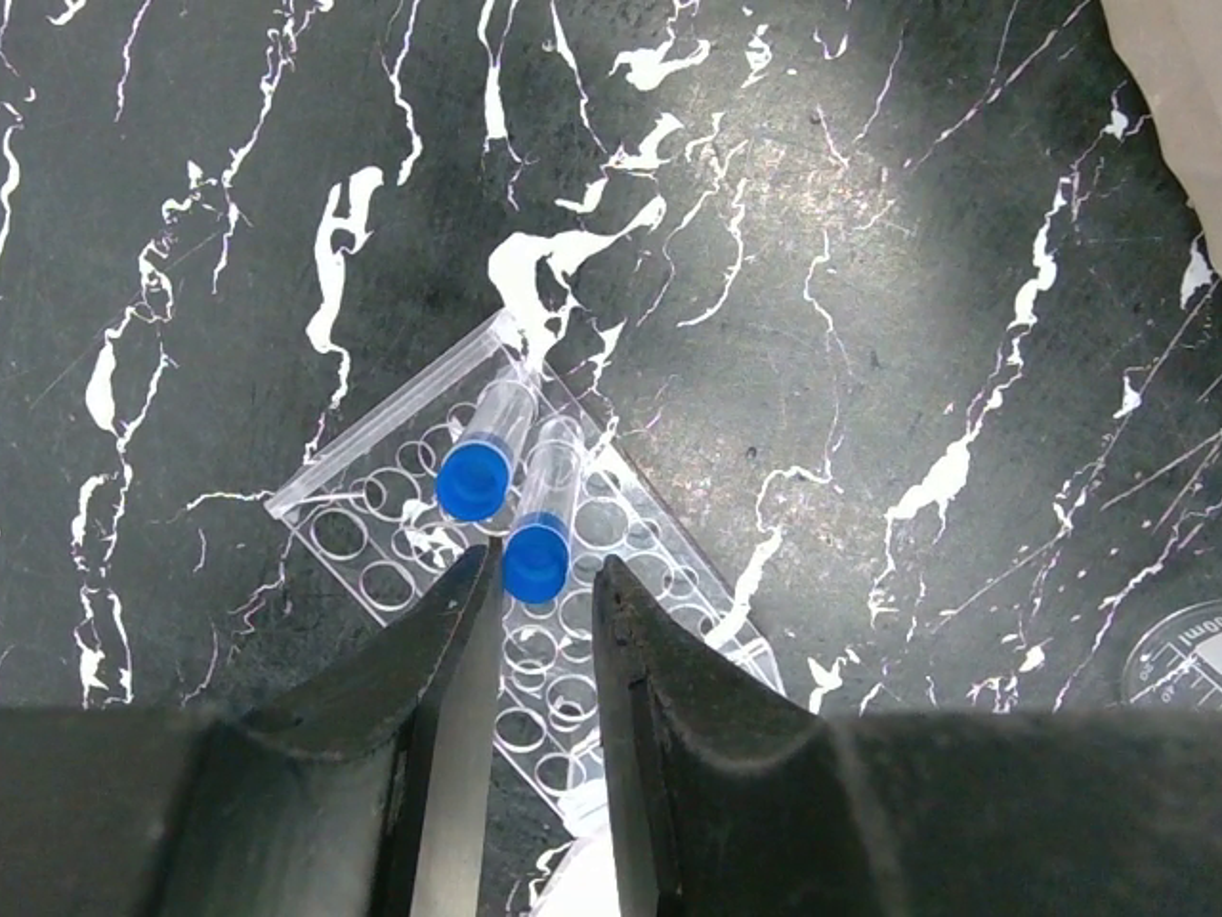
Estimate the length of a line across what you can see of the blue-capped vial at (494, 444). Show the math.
True size ≈ 1.2 cm
Endpoints: (462, 433), (520, 453)
Apparent size = √((520 - 462)² + (453 - 433)²) = 61 px
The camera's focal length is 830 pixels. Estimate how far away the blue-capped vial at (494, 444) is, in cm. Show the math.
Depth = focal length × true size / apparent size = 830 × 1.2 / 61 = 16.3 cm
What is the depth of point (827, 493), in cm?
23.6
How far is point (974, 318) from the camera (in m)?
0.215
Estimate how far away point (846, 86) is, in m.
0.198
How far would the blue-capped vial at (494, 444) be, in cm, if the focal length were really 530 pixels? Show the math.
Depth = focal length × true size / apparent size = 530 × 1.2 / 61 = 10.4 cm
